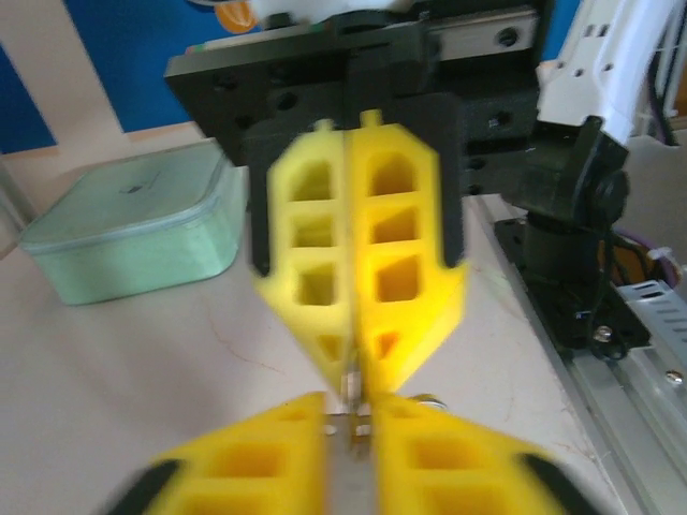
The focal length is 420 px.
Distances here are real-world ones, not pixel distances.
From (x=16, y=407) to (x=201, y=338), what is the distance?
0.172 metres

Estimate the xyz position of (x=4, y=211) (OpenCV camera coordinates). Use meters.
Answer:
(-0.564, -0.075, 0.694)

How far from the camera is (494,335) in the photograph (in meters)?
0.357

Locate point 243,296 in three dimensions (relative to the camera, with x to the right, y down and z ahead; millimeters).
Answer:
(-110, 44, 462)

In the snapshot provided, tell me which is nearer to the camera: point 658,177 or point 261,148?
point 261,148

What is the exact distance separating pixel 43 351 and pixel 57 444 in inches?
5.62

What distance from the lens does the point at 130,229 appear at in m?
0.448

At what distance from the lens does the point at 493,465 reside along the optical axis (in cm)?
6.3

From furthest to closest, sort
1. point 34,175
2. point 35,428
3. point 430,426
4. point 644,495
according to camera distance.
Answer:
1. point 34,175
2. point 35,428
3. point 644,495
4. point 430,426

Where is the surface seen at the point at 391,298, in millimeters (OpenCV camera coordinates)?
(11, 10, 103)

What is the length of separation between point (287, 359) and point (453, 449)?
0.316 m

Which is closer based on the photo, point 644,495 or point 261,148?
point 261,148

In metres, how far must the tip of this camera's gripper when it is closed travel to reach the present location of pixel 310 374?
0.273

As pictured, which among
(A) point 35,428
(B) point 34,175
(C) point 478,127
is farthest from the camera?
(B) point 34,175

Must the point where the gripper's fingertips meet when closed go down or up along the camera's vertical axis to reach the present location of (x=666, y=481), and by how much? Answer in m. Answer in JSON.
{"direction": "down", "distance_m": 0.096}

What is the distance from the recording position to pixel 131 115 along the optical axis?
0.638 m

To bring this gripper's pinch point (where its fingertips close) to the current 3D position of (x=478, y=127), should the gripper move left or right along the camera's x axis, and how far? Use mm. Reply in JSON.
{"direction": "right", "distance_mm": 39}

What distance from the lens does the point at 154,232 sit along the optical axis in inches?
17.86

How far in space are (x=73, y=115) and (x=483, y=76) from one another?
27.80 inches

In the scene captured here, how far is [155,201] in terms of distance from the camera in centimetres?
49.5

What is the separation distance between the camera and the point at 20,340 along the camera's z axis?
46.5cm

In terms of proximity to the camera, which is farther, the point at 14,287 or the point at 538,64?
the point at 14,287

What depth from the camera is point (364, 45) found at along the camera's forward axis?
10.3 centimetres

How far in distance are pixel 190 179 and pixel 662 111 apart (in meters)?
0.634

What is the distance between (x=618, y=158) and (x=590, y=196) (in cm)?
3.5

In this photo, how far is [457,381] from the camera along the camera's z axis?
326mm

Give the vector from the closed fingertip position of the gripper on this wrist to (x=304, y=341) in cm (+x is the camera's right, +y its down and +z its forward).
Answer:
(-1.1, -1.6, 0.2)
